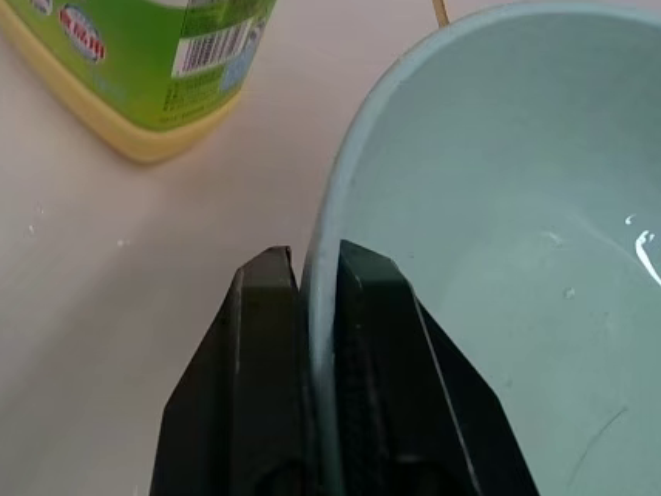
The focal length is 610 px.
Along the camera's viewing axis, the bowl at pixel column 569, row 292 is 14.8 cm out.
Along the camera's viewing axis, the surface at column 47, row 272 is 18.5 cm out.
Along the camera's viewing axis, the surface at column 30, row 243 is 18.6 cm out.
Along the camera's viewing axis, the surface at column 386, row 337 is 7.0 cm out.
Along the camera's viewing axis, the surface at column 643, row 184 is 15.0 cm out.
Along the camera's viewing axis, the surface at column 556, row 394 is 14.0 cm out.
